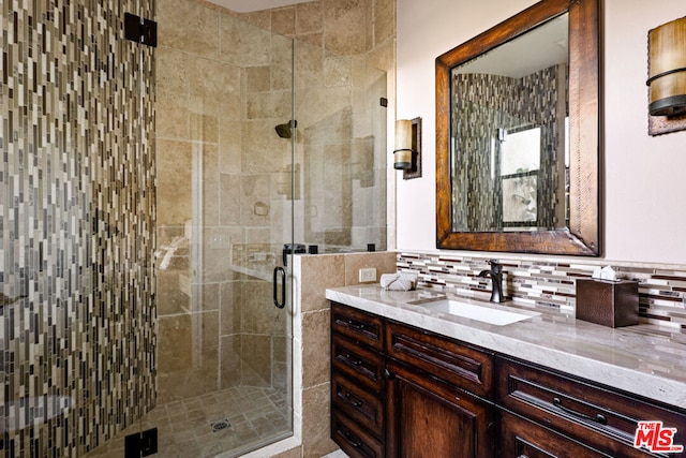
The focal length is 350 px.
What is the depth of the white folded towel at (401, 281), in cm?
202.3
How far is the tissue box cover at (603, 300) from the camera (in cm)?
124.2
